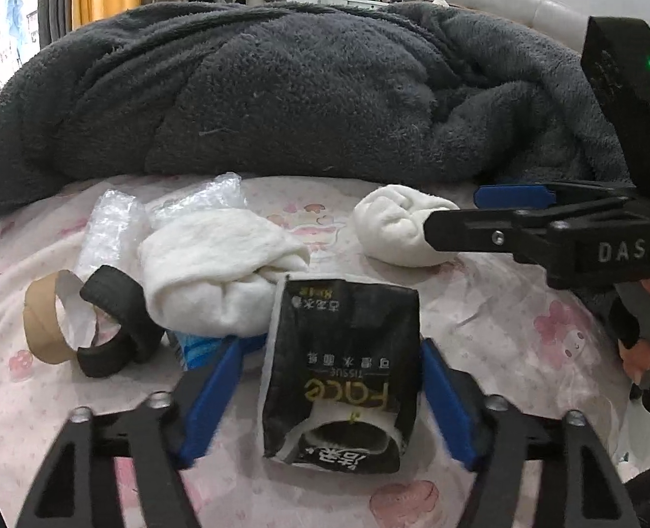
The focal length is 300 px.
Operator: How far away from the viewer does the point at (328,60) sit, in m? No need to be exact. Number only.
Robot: 0.20
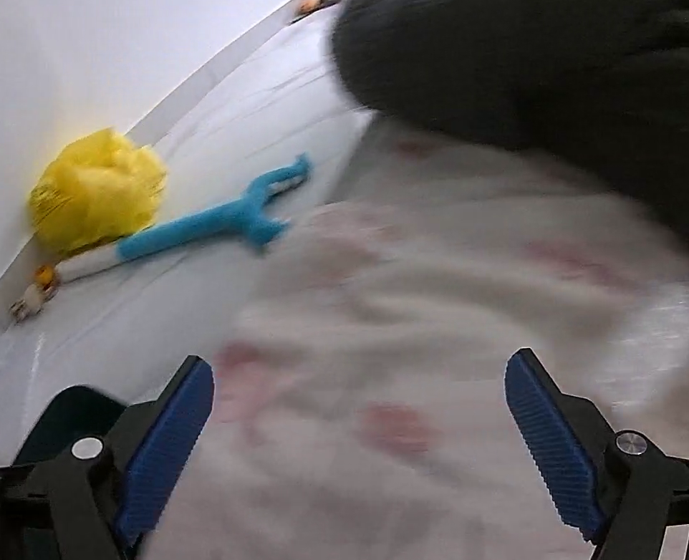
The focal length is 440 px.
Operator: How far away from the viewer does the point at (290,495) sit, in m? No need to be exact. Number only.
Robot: 0.14
